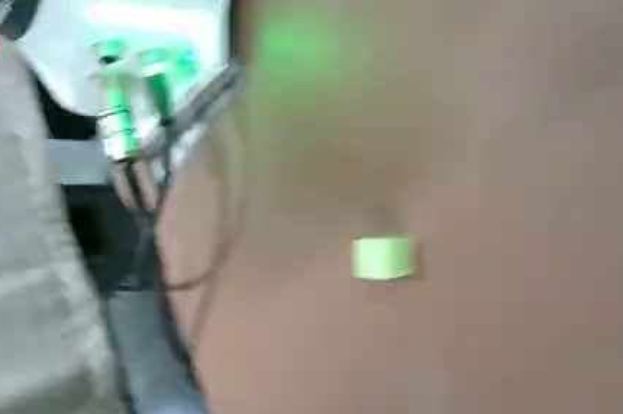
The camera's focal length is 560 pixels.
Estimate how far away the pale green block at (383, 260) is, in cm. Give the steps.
Actual span ≈ 2.4 cm
Opposite edges: (383, 238), (383, 280)
Span in pixels = 280 - 238 = 42 px
Depth = focal length × actual span / span in pixels = 560 × 2.4 / 42 = 32.0 cm
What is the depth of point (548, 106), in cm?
24.2
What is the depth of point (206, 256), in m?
0.46
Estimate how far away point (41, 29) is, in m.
0.34
